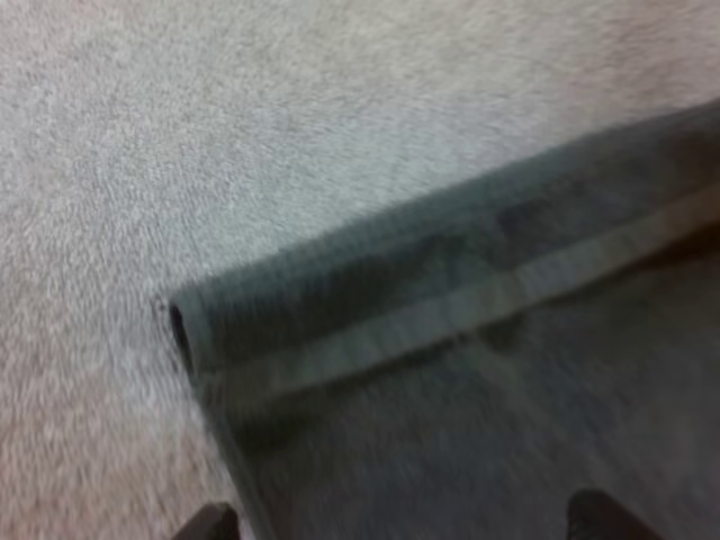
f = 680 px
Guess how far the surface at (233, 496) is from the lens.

Its depth is about 9.8 inches.

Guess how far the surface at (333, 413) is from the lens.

Its depth is about 10.4 inches.

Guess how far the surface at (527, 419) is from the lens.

Its depth is about 11.2 inches.

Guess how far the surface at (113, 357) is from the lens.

Its depth is about 9.6 inches.

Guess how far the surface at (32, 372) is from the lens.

Its depth is about 9.3 inches.

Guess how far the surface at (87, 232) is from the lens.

Its depth is about 9.8 inches.

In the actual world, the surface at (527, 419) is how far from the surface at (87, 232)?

That's roughly 7.3 inches.

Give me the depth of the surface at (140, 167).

Close to 10.1 inches.

